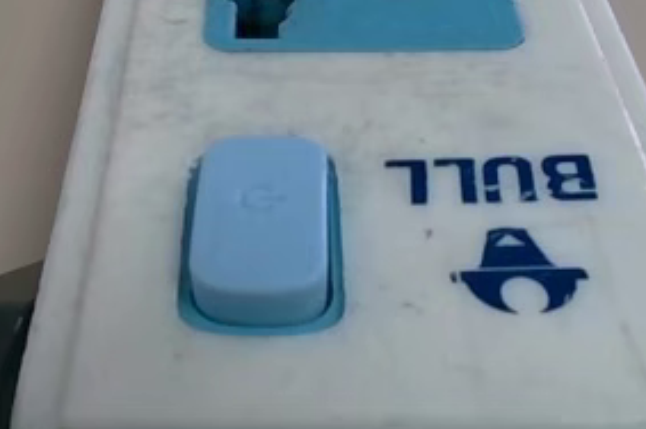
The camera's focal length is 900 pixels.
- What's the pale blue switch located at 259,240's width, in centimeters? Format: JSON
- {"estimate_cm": 1.1}
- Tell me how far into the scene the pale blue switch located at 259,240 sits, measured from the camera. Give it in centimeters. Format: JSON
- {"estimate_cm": 7.1}
